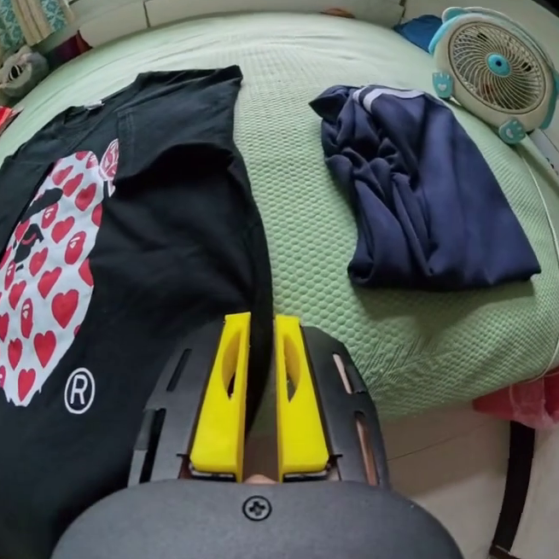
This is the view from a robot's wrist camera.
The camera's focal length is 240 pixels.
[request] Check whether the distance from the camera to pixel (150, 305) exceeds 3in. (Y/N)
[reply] Y.
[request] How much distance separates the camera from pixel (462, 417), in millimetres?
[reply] Around 575mm.
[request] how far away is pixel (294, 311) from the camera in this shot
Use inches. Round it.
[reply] Around 7in.
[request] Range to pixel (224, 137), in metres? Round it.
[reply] Around 0.23m.
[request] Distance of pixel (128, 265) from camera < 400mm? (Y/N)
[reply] Y.
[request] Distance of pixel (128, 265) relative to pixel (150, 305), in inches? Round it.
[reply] Around 2in.
